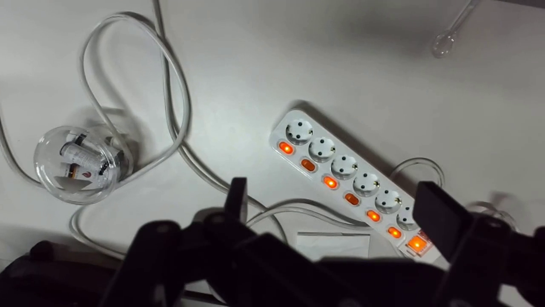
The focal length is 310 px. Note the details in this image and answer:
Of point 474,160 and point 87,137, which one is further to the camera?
point 474,160

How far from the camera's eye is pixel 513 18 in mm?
435

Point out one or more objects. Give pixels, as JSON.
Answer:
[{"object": "clear cup", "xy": [76, 164]}]

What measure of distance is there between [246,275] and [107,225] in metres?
0.541

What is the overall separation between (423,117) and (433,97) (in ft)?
0.102

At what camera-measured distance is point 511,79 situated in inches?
17.99

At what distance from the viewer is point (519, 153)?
0.485m

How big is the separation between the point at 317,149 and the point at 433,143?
183 mm

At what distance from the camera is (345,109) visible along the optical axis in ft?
1.566

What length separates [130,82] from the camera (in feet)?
1.573

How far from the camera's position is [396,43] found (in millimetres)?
449

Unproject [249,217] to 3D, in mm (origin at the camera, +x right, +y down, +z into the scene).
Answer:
(-41, 106, 531)

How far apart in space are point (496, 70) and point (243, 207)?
19.00 inches

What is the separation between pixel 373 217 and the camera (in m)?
0.473

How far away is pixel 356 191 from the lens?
46.9 centimetres

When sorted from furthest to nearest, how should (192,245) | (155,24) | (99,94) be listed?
(99,94), (155,24), (192,245)

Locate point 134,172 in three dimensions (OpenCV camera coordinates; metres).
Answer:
(-0.231, 0.028, 0.517)

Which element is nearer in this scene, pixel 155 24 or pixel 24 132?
pixel 155 24
